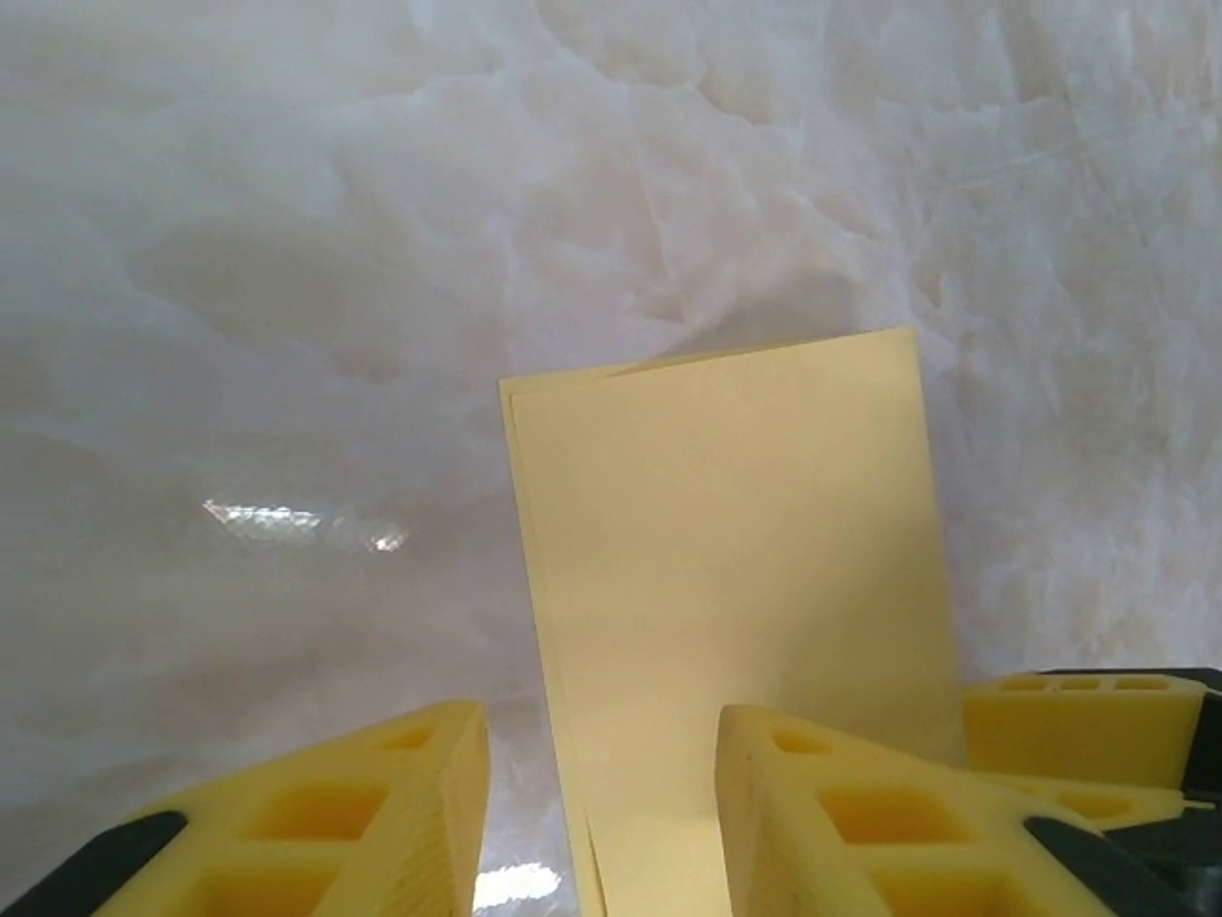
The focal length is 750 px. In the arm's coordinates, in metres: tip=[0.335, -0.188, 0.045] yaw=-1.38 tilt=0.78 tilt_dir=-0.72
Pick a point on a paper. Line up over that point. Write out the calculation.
Paper: at (732, 535)
Going straight down, the gripper lands at: (482, 679)
Error right in the image ≈ 0.049 m
Error up in the image ≈ 0.020 m
Image right, in the arm's axes = (cos(yaw), sin(yaw)) = (cos(-1.38), sin(-1.38)) = (0.190, -0.982)
Image up, in the arm's axes = (-sin(yaw), cos(yaw)) = (0.982, 0.190)
Move = error right × image right + error up × image up = 0.049 × (0.190, -0.982) + 0.020 × (0.982, 0.190) = (0.029, -0.044) m
New position = tip + move = (0.335, -0.188) + (0.029, -0.044) = (0.364, -0.232) m
Distance to move = √(0.029² + (-0.044)²) = 0.053 m
Already lined up (within 0.02 m)? 0.053 ≥ 0.02, so no
